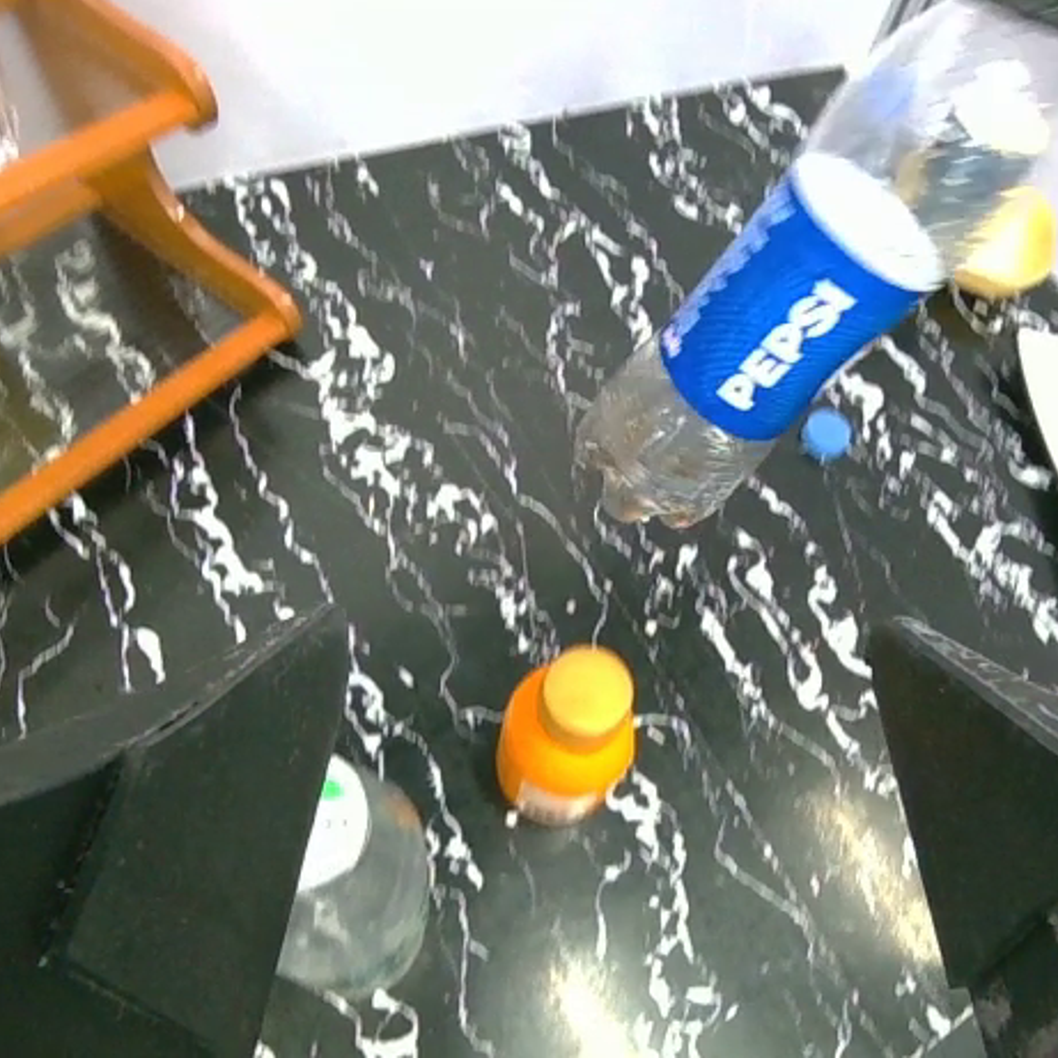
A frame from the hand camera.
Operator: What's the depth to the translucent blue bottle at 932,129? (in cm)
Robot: 22.8 centimetres
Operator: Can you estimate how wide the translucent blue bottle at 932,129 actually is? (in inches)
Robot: 2.1 inches
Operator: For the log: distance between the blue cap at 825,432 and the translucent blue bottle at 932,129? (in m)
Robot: 0.402 metres
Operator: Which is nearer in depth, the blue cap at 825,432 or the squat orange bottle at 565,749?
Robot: the squat orange bottle
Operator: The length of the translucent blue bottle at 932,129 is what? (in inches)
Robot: 8.3 inches
